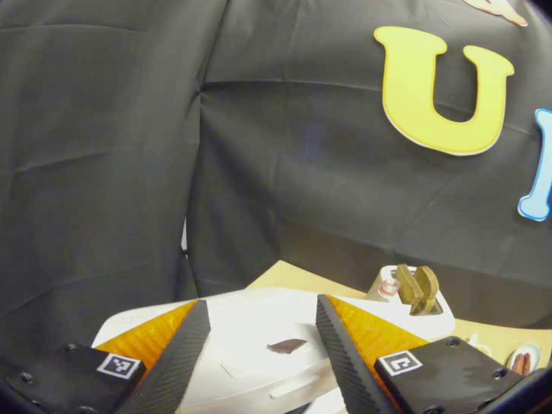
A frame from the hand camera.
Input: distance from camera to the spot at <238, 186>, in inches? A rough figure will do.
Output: The depth of the spot at <238, 186> is 27 in.
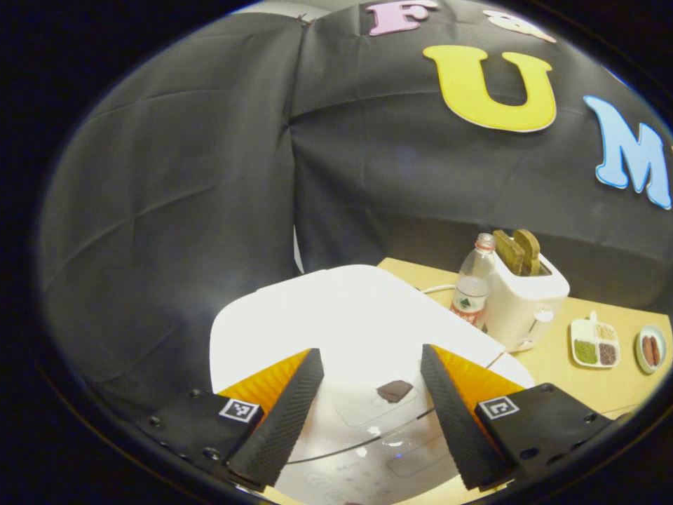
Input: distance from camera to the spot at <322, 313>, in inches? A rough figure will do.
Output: The depth of the spot at <322, 313> is 9 in.
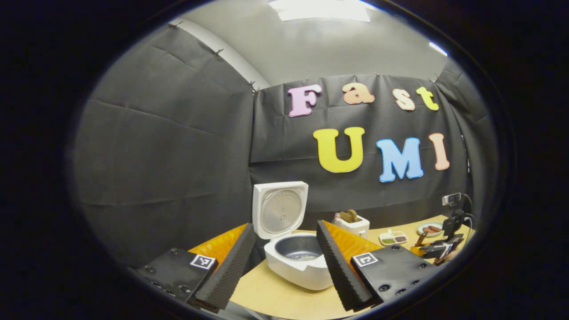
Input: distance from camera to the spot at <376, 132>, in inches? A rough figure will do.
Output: The depth of the spot at <376, 132> is 32 in.
